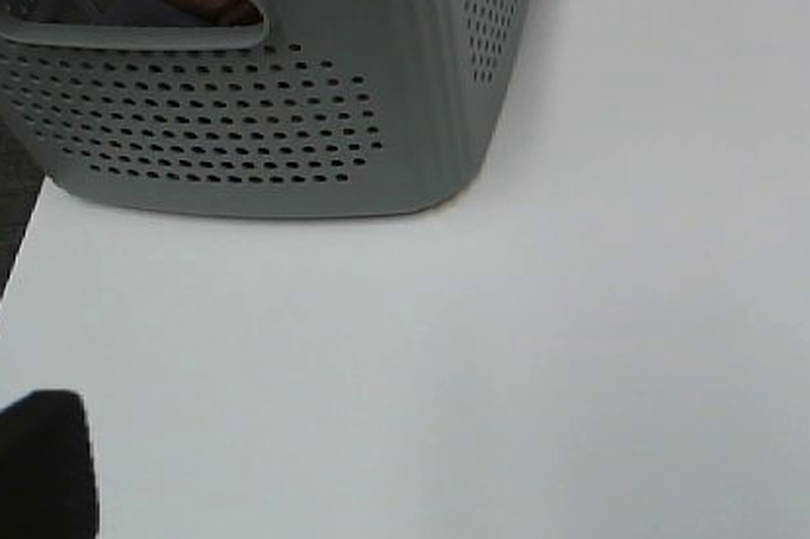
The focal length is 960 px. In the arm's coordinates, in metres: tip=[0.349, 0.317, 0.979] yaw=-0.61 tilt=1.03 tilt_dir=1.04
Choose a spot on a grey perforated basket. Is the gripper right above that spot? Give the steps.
Grey perforated basket: pixel (283, 69)
Spot straight below the gripper: below the picture
Error right in the picture ≈ -0.091 m
Error up in the picture ≈ 0.230 m
Picture right, in the arm's axes = (cos(yaw), sin(yaw)) = (cos(-0.61), sin(-0.61)) = (0.820, -0.573)
Picture up, in the arm's axes = (-sin(yaw), cos(yaw)) = (0.573, 0.820)
Move = error right × picture right + error up × picture up = -0.091 × (0.820, -0.573) + 0.230 × (0.573, 0.820) = (0.057, 0.241) m
Target = tip + move = (0.349, 0.317) + (0.057, 0.241) = (0.406, 0.558) m
Distance to move = √(0.057² + 0.241²) = 0.248 m
Lined up (within 0.02 m)? 0.248 ≥ 0.02, so no
